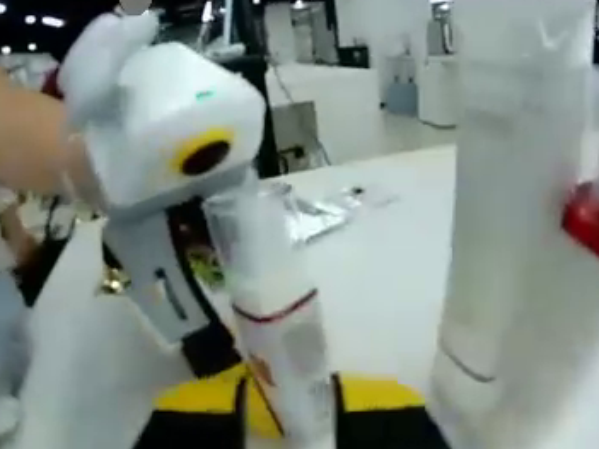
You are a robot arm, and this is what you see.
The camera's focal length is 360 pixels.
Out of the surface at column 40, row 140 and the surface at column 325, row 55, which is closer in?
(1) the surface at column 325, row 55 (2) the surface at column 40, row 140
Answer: 2
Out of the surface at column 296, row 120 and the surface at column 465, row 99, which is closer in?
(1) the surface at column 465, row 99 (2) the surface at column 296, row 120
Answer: 1
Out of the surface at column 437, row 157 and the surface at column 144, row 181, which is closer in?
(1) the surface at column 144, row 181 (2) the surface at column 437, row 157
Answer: 1
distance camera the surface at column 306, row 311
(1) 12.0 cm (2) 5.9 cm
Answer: 1
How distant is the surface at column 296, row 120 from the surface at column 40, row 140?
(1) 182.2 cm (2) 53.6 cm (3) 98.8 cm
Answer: 1
